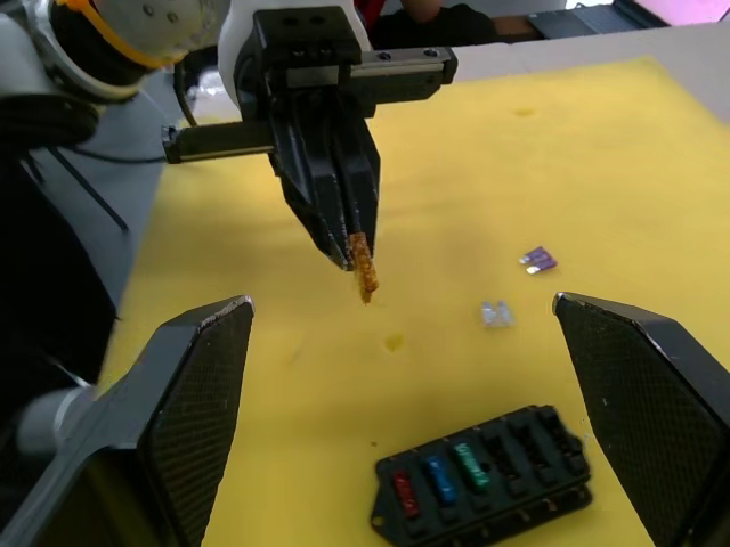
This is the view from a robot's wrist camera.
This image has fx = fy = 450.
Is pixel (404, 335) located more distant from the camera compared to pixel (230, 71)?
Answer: Yep
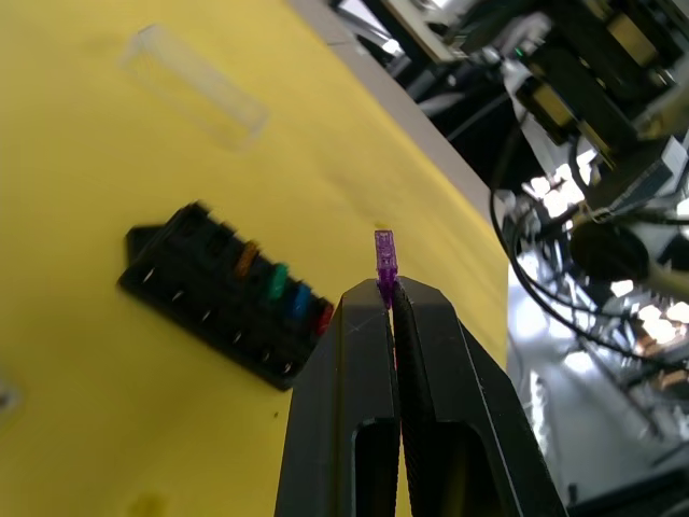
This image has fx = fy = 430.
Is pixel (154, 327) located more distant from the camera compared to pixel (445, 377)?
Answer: Yep
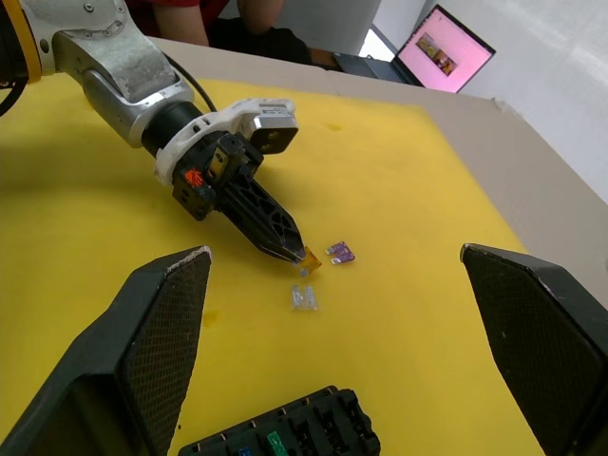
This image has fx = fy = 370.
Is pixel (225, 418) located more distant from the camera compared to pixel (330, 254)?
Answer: Nope
